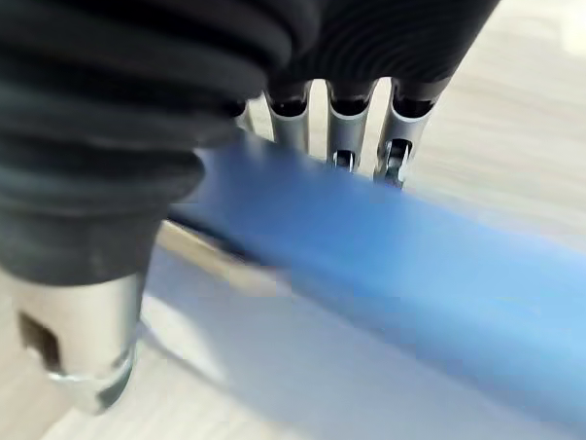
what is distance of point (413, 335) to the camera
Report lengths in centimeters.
9.2 cm.

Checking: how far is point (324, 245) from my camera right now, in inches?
3.8 in.

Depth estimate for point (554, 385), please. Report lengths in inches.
3.2 in.

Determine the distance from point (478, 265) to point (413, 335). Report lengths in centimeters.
3.1 cm.

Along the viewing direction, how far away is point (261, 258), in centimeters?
9.9 cm.

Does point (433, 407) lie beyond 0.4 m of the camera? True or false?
False.

